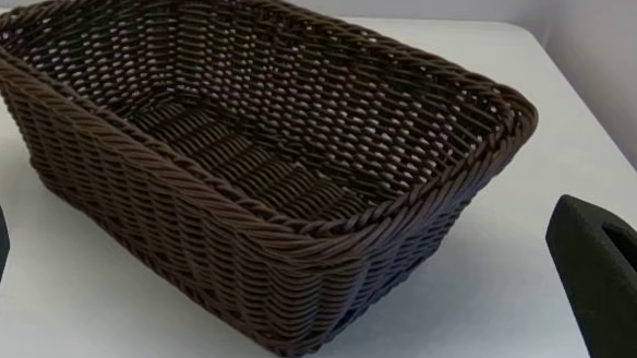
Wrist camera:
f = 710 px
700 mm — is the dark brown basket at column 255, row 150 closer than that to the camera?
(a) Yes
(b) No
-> a
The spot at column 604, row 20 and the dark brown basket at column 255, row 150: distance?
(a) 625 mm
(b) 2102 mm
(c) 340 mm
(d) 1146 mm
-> c
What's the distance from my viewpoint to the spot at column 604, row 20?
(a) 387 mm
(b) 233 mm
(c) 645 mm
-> c
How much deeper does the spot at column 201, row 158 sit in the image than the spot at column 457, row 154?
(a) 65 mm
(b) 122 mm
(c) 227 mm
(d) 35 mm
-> a
